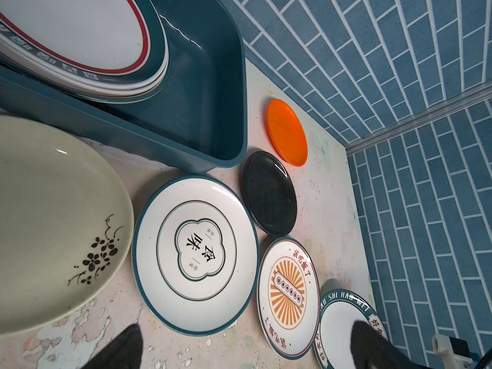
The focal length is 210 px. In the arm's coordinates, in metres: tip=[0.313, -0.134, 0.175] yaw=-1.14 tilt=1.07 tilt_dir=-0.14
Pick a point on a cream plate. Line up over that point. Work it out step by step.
Cream plate: at (41, 209)
Spot straight below the gripper: (119, 313)
Offset right in the picture ≈ -0.076 m
Offset up in the picture ≈ 0.079 m
Picture right, in the arm's axes = (cos(yaw), sin(yaw)) = (cos(-1.14), sin(-1.14)) = (0.418, -0.909)
Picture up, in the arm's axes = (-sin(yaw), cos(yaw)) = (0.909, 0.418)
Move = offset right × picture right + offset up × picture up = -0.076 × (0.418, -0.909) + 0.079 × (0.909, 0.418) = (0.040, 0.102) m
Goal = tip + move = (0.313, -0.134) + (0.040, 0.102) = (0.353, -0.032) m
Distance to move = √(0.040² + 0.102²) = 0.110 m
Lined up to begin with (within 0.02 m)? 0.110 ≥ 0.02, so no
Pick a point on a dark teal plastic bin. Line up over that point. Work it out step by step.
Dark teal plastic bin: at (185, 129)
Spot straight below the gripper: (119, 313)
Offset right in the picture ≈ 0.040 m
Offset up in the picture ≈ 0.219 m
Picture right, in the arm's axes = (cos(yaw), sin(yaw)) = (cos(-1.14), sin(-1.14)) = (0.418, -0.909)
Picture up, in the arm's axes = (-sin(yaw), cos(yaw)) = (0.909, 0.418)
Move = offset right × picture right + offset up × picture up = 0.040 × (0.418, -0.909) + 0.219 × (0.909, 0.418) = (0.216, 0.055) m
Goal = tip + move = (0.313, -0.134) + (0.216, 0.055) = (0.529, -0.079) m
Distance to move = √(0.216² + 0.055²) = 0.223 m
Lined up to begin with (within 0.02 m)? 0.223 ≥ 0.02, so no
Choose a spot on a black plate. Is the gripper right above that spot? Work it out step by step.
Black plate: at (269, 196)
Spot straight below the gripper: (119, 313)
Offset right in the picture ≈ 0.221 m
Offset up in the picture ≈ 0.176 m
Picture right, in the arm's axes = (cos(yaw), sin(yaw)) = (cos(-1.14), sin(-1.14)) = (0.418, -0.909)
Picture up, in the arm's axes = (-sin(yaw), cos(yaw)) = (0.909, 0.418)
Move = offset right × picture right + offset up × picture up = 0.221 × (0.418, -0.909) + 0.176 × (0.909, 0.418) = (0.252, -0.127) m
Goal = tip + move = (0.313, -0.134) + (0.252, -0.127) = (0.565, -0.261) m
Distance to move = √(0.252² + (-0.127)²) = 0.282 m
Lined up (within 0.02 m)? 0.282 ≥ 0.02, so no
